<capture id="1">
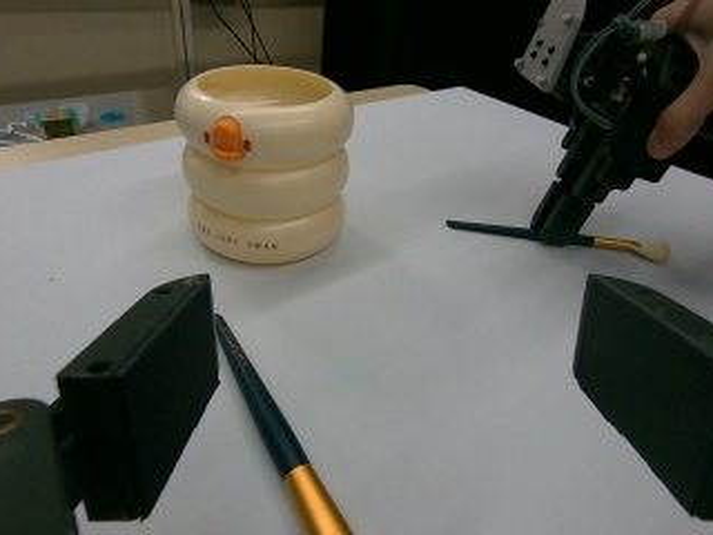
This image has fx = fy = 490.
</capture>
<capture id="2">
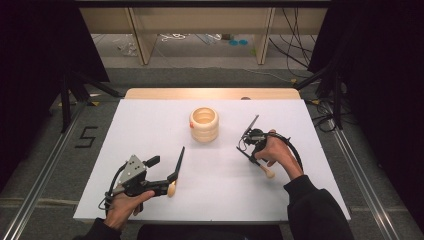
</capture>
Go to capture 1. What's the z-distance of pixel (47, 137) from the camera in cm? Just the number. 190.8
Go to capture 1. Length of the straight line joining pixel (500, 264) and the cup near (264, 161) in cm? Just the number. 17.5
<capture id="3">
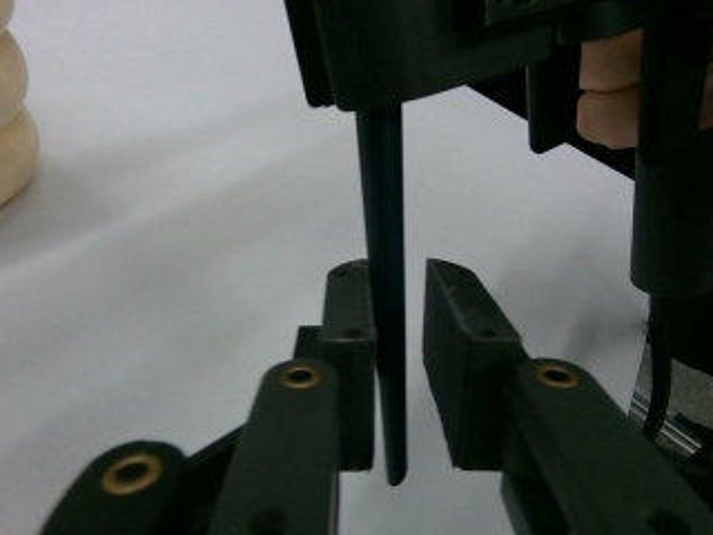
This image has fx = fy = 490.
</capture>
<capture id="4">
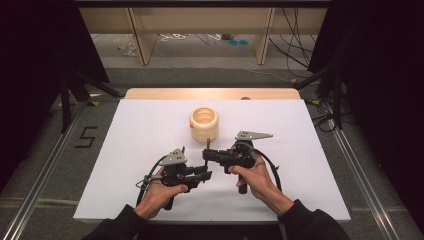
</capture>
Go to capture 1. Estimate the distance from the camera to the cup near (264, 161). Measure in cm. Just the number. 25.6
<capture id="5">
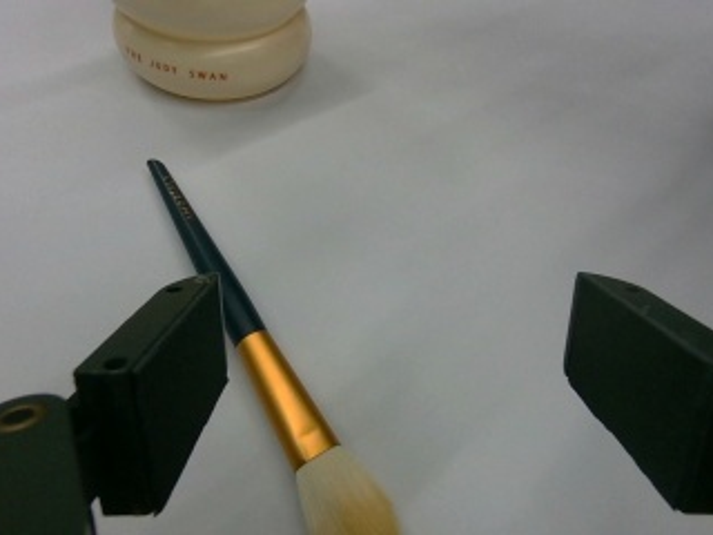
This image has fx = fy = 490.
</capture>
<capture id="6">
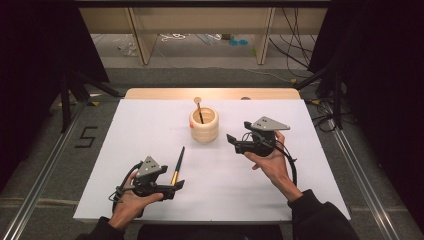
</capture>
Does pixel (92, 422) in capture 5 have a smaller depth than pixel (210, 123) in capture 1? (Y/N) Y
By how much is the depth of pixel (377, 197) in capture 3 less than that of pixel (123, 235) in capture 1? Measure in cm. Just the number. 23.4
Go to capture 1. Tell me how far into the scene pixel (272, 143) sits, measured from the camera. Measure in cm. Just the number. 25.0
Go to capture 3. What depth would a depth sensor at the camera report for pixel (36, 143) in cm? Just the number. 21.7
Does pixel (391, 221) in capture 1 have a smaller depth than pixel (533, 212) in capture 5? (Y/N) N
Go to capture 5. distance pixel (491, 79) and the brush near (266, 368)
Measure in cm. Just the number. 23.7
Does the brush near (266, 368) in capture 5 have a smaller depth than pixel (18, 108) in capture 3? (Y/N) Y
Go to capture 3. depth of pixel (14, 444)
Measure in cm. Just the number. 15.0
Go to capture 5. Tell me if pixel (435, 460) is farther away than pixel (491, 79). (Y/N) N
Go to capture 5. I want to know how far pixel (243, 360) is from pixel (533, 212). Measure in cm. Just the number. 15.2
